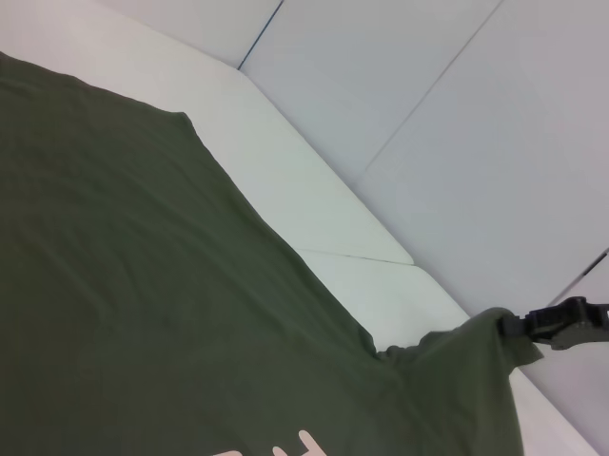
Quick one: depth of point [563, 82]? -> 82.0cm
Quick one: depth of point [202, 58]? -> 108.0cm
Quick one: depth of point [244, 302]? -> 50.5cm
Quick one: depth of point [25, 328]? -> 33.5cm
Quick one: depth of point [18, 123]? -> 50.3cm
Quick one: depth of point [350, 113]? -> 104.6cm
